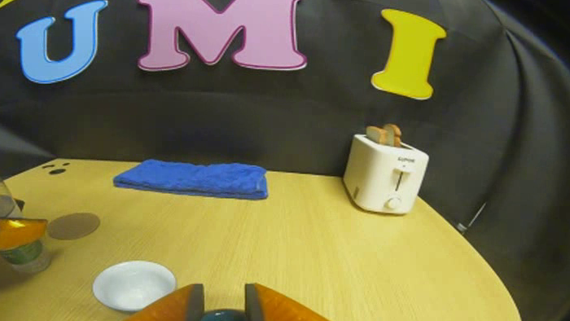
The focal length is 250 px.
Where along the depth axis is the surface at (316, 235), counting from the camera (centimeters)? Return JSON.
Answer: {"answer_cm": 37.0}
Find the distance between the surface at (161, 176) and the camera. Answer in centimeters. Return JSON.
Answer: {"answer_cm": 49.9}
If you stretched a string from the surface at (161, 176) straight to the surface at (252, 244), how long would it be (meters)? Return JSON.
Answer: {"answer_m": 0.302}
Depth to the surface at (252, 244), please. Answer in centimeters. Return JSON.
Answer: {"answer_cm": 32.6}
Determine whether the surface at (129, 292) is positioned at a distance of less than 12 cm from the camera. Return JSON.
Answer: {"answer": false}
